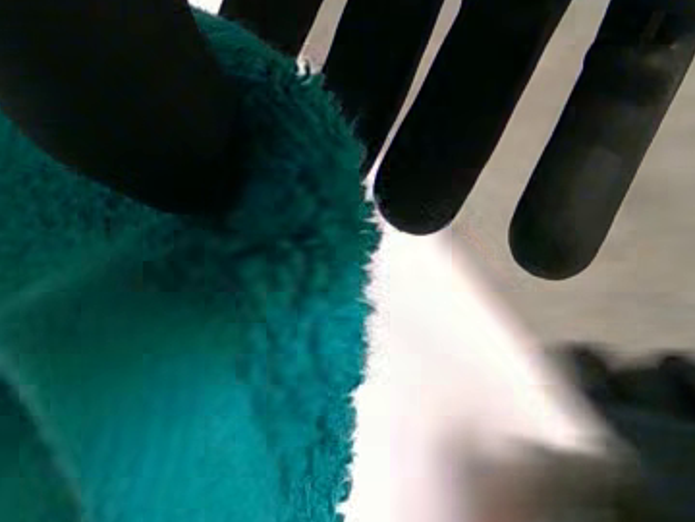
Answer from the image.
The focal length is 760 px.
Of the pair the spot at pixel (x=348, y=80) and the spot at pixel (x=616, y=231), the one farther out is the spot at pixel (x=616, y=231).
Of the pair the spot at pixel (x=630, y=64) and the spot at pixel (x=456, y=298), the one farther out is the spot at pixel (x=456, y=298).
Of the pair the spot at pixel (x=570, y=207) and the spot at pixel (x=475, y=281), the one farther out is the spot at pixel (x=475, y=281).
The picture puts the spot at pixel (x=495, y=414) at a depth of 20 in.
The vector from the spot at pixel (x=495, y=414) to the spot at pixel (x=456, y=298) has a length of 5 in.
